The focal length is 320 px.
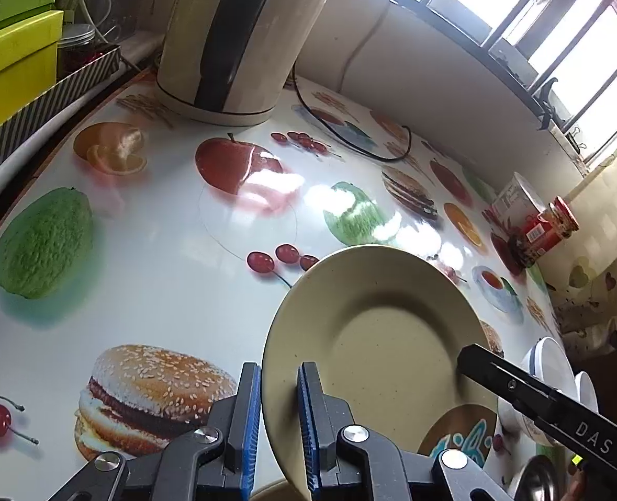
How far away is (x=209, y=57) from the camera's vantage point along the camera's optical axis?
24.4 centimetres

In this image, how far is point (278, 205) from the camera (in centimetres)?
27.2

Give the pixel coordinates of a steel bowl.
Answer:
[537,485]

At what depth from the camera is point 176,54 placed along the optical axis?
25.5cm

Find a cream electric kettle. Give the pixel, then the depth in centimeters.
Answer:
(240, 39), 23.6 centimeters

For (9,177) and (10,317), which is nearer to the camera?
(10,317)

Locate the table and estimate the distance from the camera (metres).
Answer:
[151, 275], 0.185 metres

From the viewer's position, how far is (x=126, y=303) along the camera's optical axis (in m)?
0.168

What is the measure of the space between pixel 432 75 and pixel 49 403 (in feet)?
2.160

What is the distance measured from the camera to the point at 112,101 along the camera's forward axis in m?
0.265

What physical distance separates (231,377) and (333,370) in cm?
7.1

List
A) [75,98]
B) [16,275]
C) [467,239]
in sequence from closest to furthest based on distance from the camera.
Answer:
[16,275] → [75,98] → [467,239]

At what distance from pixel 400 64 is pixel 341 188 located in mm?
334

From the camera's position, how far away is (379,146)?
44.4cm

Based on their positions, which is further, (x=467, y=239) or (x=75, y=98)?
(x=467, y=239)

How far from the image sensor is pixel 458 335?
0.560 feet

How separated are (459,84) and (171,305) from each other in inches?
23.43

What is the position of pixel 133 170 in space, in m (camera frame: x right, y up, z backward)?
(-0.137, 0.068, -0.225)

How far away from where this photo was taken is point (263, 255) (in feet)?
0.769

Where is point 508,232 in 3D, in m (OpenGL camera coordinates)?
(0.371, 0.044, -0.514)

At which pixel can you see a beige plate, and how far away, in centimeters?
(382, 352), 14.9 centimeters
